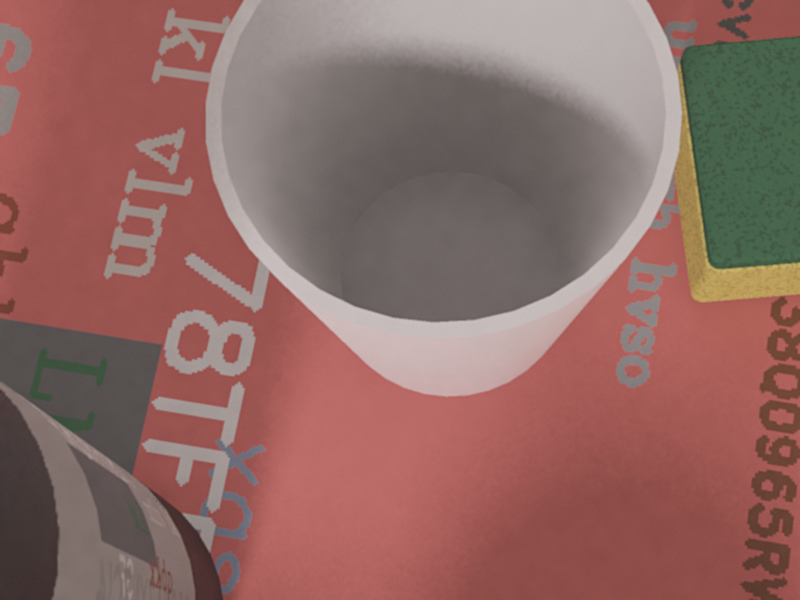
**Question:** I'd like to know which is nearer the camera: the cup at <443, 167> or the spot at <578, 303>.
**Answer:** The spot at <578, 303> is nearer the lens.

**Question:** How far into the scene is the spot at <397, 275>, counting from the camera?
**Answer:** 38 cm.

**Question:** distance from camera to the spot at <235, 5>?
**Answer:** Depth: 41 cm.

**Question:** distance camera the spot at <643, 599>
**Answer:** Depth: 36 cm.

